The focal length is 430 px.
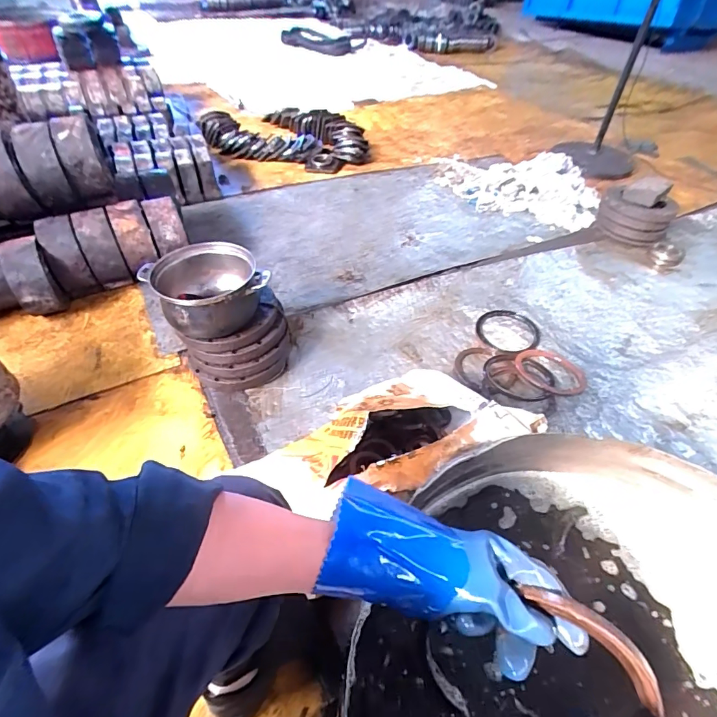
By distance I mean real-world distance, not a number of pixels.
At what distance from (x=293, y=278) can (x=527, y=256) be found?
73.9 cm

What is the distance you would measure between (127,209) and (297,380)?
2.591 ft

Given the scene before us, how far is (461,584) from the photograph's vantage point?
0.336 meters

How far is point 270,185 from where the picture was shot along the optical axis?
200.7 centimetres

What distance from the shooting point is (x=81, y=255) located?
1.244 m

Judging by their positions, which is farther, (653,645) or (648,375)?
(648,375)

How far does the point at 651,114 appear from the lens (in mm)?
2105

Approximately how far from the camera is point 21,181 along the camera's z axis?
45.39 inches

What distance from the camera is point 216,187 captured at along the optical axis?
1997 millimetres

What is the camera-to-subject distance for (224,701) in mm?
597

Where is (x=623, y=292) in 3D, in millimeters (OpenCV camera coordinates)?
(778, -193, 1253)

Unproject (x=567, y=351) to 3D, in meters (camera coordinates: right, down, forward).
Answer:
(0.545, -0.019, 1.114)

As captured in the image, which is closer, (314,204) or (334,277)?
(334,277)

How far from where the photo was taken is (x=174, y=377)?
1.100 m

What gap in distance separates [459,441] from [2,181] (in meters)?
1.345

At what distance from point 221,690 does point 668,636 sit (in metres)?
0.560

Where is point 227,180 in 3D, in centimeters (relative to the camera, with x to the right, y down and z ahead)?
(-66.2, -89.8, 215.7)

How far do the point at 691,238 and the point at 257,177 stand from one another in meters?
1.891

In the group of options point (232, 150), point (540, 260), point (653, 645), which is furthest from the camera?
point (232, 150)

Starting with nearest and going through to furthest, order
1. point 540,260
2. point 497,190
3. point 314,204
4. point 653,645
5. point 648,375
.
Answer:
1. point 653,645
2. point 648,375
3. point 540,260
4. point 497,190
5. point 314,204

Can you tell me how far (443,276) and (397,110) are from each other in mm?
1325

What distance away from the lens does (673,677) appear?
448 millimetres

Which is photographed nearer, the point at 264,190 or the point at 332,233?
the point at 332,233
